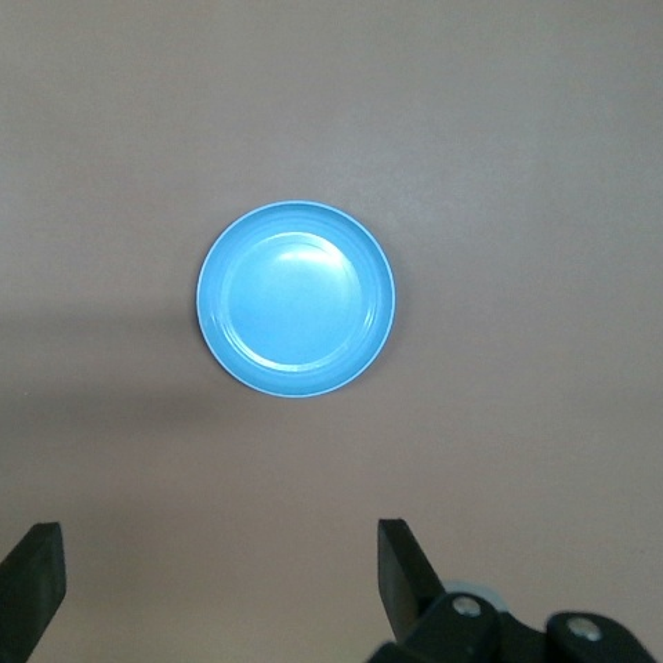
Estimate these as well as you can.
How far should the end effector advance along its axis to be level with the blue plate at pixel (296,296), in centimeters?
39.6 cm
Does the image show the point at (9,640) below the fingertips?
yes
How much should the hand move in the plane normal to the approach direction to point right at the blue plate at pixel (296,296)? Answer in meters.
right 0.055 m / up 0.053 m
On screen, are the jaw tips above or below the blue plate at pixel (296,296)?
below
